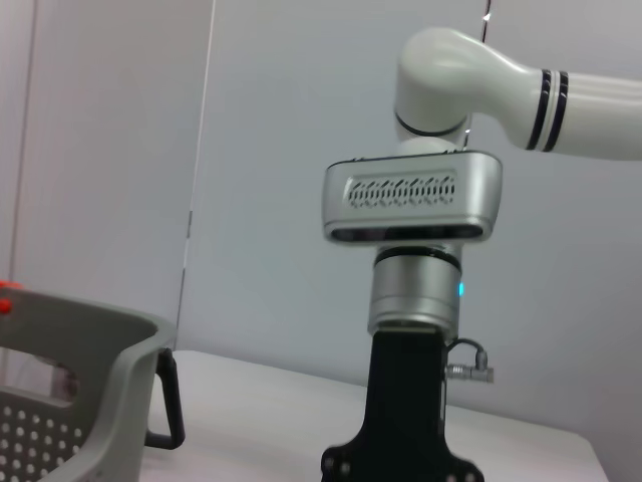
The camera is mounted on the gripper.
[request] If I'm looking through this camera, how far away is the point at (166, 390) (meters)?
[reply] 0.541 m
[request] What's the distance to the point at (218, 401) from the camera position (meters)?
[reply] 0.725 m
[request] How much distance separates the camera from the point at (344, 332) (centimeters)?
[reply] 86.8 cm
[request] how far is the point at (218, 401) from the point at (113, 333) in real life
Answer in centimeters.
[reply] 40.6 cm
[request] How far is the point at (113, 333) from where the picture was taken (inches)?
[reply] 13.5 in
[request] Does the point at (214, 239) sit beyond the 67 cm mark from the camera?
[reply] Yes
